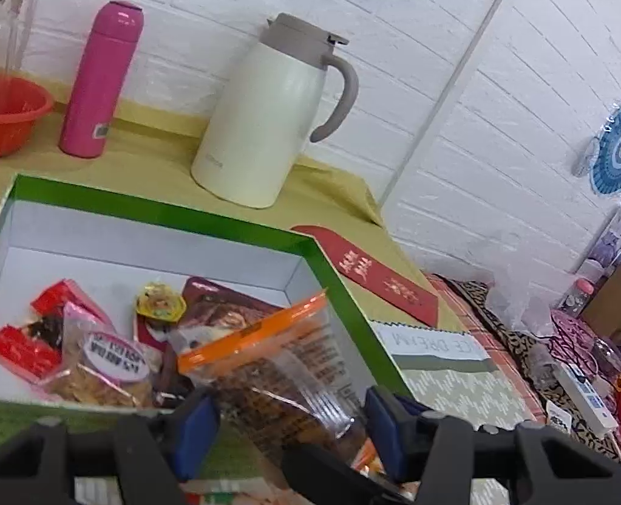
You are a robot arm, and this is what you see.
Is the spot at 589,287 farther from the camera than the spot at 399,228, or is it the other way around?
the spot at 589,287
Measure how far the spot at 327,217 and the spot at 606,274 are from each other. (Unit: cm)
approx. 126.1 centimeters
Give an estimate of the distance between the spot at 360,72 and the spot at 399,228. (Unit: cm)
approx. 34.6 centimeters
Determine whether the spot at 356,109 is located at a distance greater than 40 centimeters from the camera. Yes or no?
yes
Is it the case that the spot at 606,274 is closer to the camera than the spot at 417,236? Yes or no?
no
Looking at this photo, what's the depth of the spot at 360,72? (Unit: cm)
approx. 69.4 centimeters
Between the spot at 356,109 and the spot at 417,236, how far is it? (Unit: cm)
approx. 33.8 centimeters
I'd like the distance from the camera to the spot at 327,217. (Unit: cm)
approx. 71.7 centimeters
